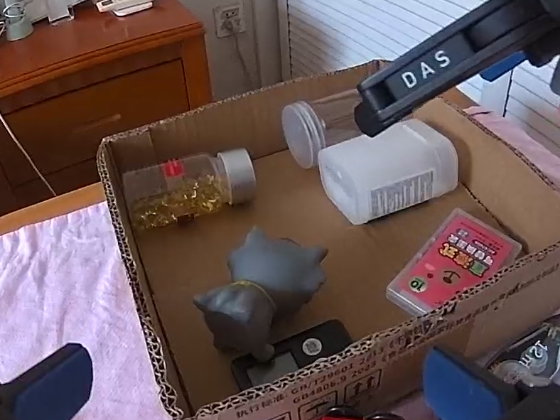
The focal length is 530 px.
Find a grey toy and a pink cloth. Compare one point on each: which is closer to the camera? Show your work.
Grey toy: at (278, 274), depth: about 28.7 cm
Pink cloth: at (21, 293), depth: about 36.9 cm
Depths: 28.7 < 36.9
Closer: grey toy
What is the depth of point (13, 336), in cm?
34.0
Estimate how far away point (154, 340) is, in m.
0.240
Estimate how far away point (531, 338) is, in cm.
29.2
